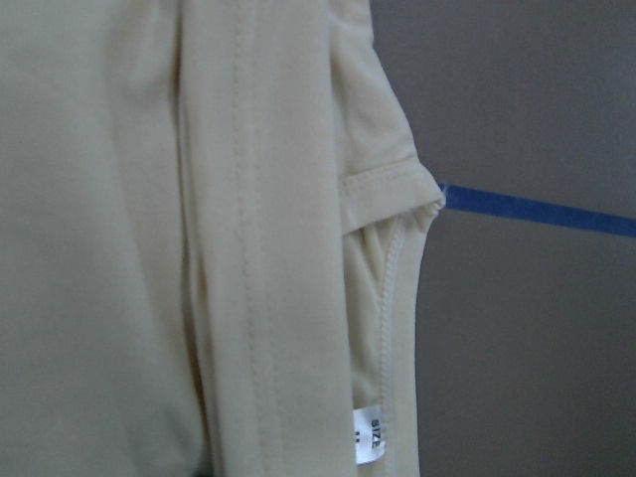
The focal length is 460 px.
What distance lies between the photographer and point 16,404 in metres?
0.120

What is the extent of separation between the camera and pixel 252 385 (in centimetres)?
14.1

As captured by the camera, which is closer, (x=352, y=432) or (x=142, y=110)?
(x=142, y=110)

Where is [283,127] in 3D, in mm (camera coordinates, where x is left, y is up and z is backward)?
(11, 36, -152)

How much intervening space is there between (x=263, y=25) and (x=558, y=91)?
0.162 meters

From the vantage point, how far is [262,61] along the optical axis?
151 millimetres

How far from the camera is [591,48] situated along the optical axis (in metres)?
0.246

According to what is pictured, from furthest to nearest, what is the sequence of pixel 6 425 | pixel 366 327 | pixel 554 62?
1. pixel 554 62
2. pixel 366 327
3. pixel 6 425

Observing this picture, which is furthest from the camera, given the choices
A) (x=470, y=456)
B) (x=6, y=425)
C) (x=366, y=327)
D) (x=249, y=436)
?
(x=470, y=456)

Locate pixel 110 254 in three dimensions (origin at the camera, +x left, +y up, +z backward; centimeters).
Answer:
(5.9, -0.5, -13.0)

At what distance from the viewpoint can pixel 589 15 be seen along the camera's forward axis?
0.807 ft

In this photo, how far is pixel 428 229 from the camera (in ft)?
0.634

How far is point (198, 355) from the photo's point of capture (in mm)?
141

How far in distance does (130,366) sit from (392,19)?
0.160 m

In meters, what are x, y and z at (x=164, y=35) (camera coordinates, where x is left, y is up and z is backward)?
(0.047, 0.062, -0.141)

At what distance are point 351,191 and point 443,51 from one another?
8.4 centimetres

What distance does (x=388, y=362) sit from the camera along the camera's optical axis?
170mm

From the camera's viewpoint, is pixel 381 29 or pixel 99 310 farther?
pixel 381 29

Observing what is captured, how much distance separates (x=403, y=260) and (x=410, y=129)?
0.055 metres

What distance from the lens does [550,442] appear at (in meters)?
0.225

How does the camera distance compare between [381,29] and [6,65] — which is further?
[381,29]

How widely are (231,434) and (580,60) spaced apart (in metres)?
0.248

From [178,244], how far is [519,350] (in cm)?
16.6
